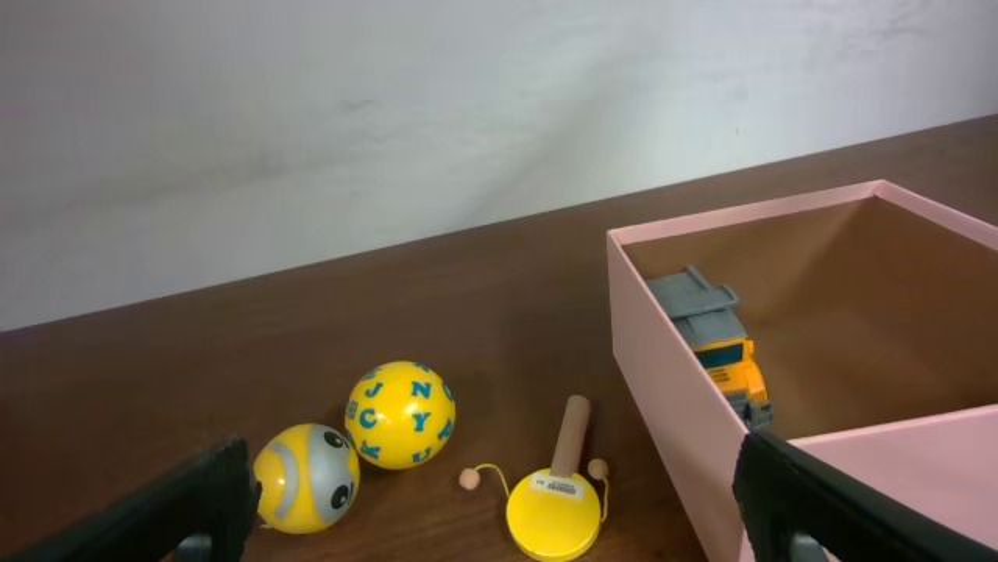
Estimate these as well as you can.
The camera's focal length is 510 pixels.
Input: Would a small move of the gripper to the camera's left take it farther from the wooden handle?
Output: Yes
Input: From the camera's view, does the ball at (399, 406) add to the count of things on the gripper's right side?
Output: No
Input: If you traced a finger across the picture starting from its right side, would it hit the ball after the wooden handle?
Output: Yes
